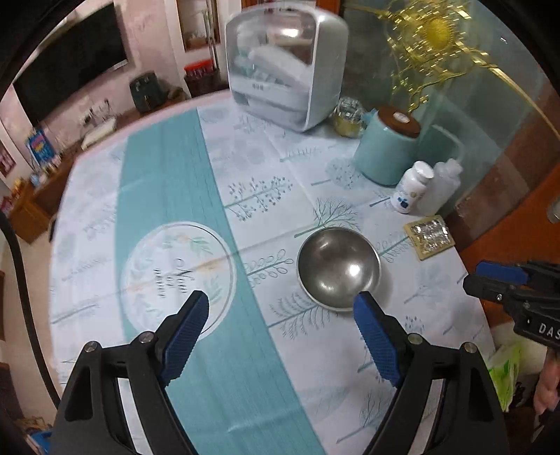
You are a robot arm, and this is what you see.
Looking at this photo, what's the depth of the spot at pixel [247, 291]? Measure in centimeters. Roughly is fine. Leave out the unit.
29
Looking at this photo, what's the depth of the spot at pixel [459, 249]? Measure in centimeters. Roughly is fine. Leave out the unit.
34
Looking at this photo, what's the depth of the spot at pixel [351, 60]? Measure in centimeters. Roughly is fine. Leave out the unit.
41
